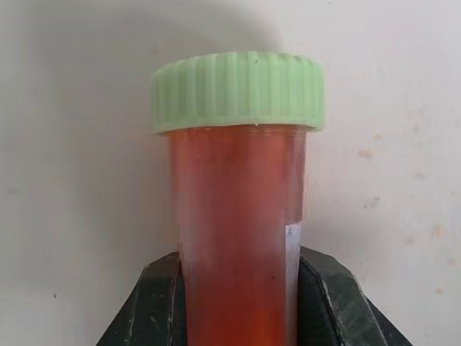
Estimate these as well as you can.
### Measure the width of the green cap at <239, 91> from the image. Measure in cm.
1.2 centimetres.

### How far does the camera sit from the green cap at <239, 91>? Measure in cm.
7.1 centimetres.

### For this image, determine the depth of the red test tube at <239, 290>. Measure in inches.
3.1 inches.

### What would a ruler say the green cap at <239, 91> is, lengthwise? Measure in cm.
3.3 centimetres.

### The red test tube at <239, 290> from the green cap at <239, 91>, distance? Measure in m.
0.036 metres.

